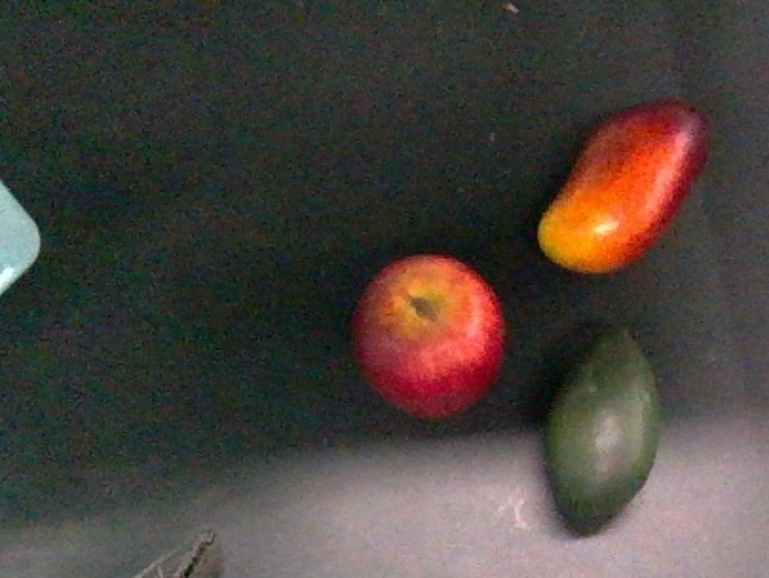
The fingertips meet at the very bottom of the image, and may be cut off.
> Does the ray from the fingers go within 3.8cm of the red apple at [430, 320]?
no
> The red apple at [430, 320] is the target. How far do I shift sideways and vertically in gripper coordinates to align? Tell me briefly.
The gripper should go 1.1in to the left and 3.2in down.
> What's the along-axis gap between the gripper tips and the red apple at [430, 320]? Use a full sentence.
The fingertips would come level with the red apple at [430, 320] after a forward move of 10.0in.
